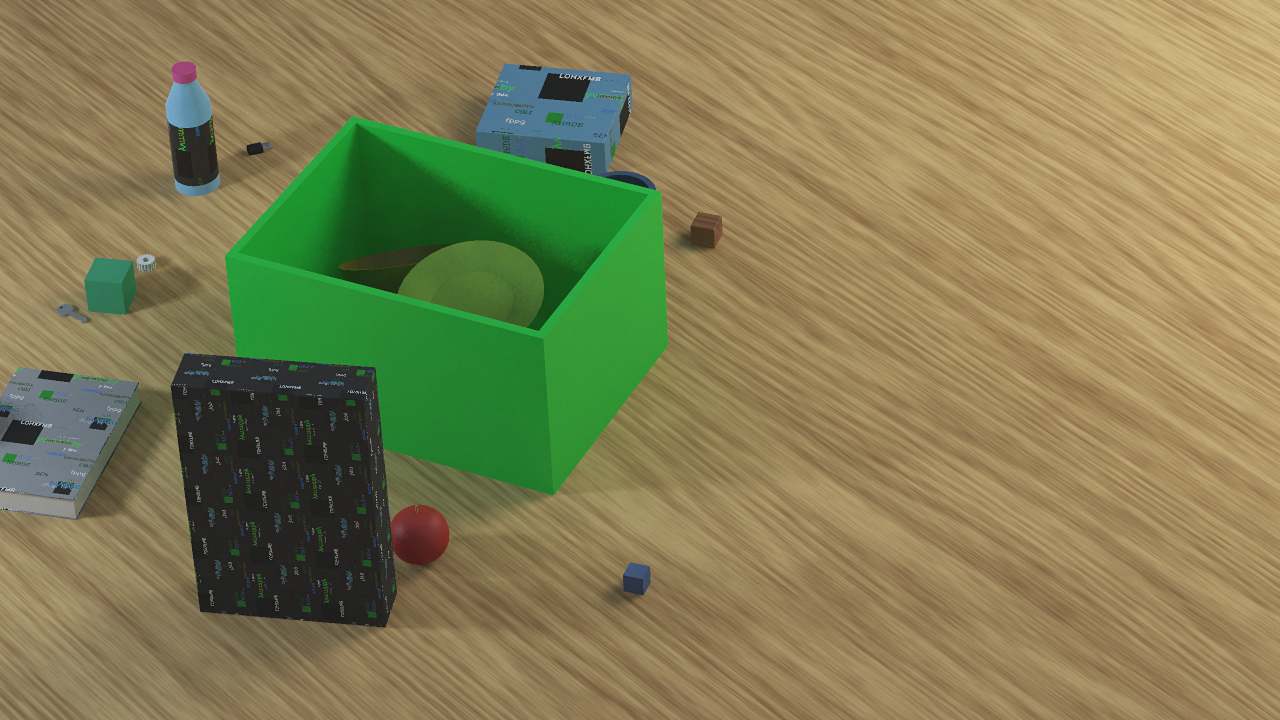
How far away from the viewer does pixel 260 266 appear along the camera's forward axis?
4952mm

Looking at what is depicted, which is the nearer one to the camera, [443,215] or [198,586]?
[198,586]

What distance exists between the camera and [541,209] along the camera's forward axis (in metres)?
5.12

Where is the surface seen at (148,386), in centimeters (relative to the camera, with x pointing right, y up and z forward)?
(-57.1, -3.1, 514.4)

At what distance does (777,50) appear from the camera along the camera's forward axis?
5.65m

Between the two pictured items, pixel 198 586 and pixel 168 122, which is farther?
pixel 168 122

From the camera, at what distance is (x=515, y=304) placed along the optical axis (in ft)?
16.44

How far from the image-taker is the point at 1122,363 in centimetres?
510.6

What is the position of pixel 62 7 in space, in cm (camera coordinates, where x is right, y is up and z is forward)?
(-75.6, 46.1, 579.9)

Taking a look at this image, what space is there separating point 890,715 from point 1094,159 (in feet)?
3.43

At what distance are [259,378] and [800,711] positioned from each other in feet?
2.19

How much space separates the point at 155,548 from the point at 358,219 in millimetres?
537

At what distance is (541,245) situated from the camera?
5150 mm

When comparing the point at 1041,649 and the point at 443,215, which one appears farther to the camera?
the point at 443,215

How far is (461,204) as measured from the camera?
5.17m

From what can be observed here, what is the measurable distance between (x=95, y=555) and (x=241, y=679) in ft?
0.91

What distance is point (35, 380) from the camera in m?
5.11
